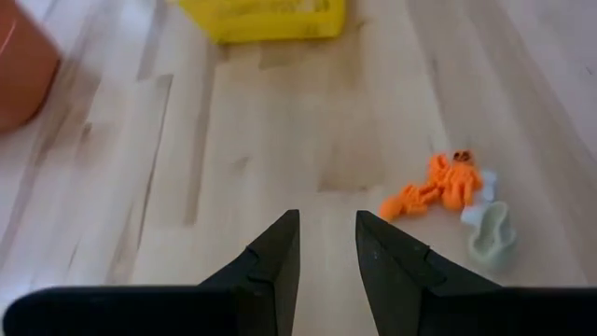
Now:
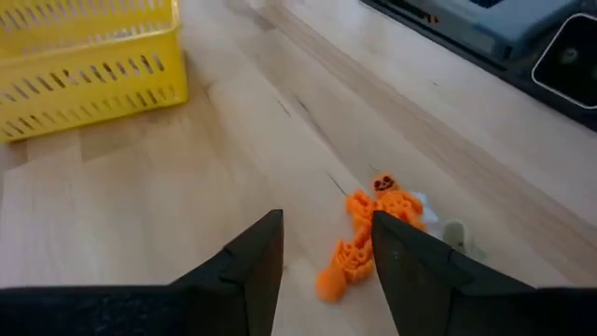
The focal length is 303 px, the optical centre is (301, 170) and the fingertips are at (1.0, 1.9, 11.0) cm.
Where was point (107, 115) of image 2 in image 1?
[281, 35]
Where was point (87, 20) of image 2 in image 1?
out of view
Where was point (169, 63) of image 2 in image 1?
[333, 2]
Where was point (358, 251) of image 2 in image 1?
[419, 196]
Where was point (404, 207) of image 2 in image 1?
[466, 181]
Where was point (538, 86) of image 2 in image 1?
out of view
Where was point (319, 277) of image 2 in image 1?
[384, 203]
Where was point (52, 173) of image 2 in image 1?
[241, 73]
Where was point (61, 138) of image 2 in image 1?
[250, 47]
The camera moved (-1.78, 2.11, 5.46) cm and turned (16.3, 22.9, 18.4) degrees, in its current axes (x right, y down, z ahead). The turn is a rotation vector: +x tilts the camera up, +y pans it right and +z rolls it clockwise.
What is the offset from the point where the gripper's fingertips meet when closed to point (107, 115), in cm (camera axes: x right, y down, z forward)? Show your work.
Same point in image 1: (281, 35)
Lens distortion: small
Corrected for the turn = (281, 35) rotated by (-16.3, -22.9, -18.4) degrees = (125, 151)
Shift in y = 151 - 115 = 36 px
Pixels from centre = 151 - 170 = -19 px
Depth = (focal length * move down - pixels from centre * move ahead) / shift = (303 * 2.11 - (-19) * 5.46) / 36 = (639.33 - (-103.74)) / 36 = 743.07 / 36 = 20.6 cm
Right of the camera = (x - centre x) * depth / focal length = (107 - 301) * 20.6 / 303 = -13.2 cm
Down from the camera = (y - centre y) * depth / focal length = (115 - 170) * 20.6 / 303 = -3.7 cm
From the fingertips = (right, down, depth) - fingertips = (-13.2, -3.7, 20.6) - (1.0, 1.9, 11.0) = (-14.2, -5.6, 9.6) cm
Is that point where the fingertips would close? no
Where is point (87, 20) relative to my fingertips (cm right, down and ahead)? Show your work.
Same point in image 1: out of view, so can't triangulate
Depth by eye: about 23.8 cm
Right of the camera: about -17.0 cm
Down from the camera: about -12.0 cm
From the fingertips = (right, down, depth) - fingertips = (-17.0, -12.0, 23.8) - (1.0, 1.9, 11.0) = (-18.0, -13.9, 12.8) cm
Is that point where the fingertips would close? no
